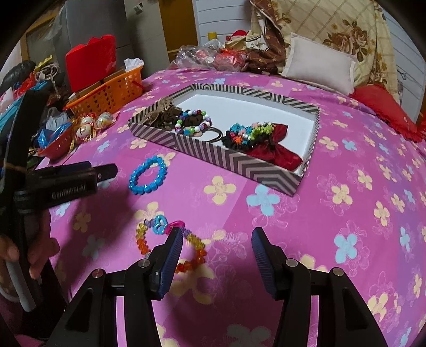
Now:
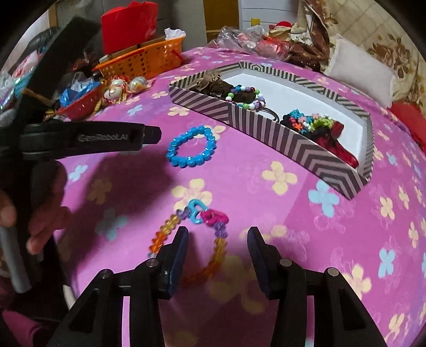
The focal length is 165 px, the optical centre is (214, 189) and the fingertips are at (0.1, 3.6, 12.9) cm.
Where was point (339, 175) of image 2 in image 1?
[273, 177]
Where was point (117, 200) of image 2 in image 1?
[96, 227]
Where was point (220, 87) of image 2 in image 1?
[170, 116]
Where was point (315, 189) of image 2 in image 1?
[254, 194]
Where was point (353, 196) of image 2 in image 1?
[293, 192]
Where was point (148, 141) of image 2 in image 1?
[111, 179]
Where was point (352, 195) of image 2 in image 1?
[292, 192]
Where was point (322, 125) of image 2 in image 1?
[259, 133]
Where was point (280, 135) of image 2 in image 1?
[215, 154]
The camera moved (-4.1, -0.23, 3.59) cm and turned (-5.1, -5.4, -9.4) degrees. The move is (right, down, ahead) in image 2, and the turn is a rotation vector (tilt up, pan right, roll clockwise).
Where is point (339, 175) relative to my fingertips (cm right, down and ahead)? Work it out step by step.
In image 1: (273, 177)
Lens distortion: too large to triangulate
Estimated depth ≈ 13.0 cm
Right of the camera ≈ 12.6 cm
Down from the camera ≈ -1.5 cm
From the fingertips = (right, down, depth) - fingertips = (12.6, -1.5, 13.0) - (0.1, 3.6, 12.9) = (12.5, -5.1, 0.1) cm
Between the fingers? no
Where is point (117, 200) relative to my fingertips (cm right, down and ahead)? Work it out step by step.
In image 1: (96, 227)
Lens distortion: too large to triangulate
Estimated depth ≈ 15.8 cm
Right of the camera ≈ -10.6 cm
Down from the camera ≈ 1.2 cm
From the fingertips = (right, down, depth) - fingertips = (-10.6, 1.2, 15.8) - (0.1, 3.6, 12.9) = (-10.7, -2.4, 2.9) cm
Between the fingers? no
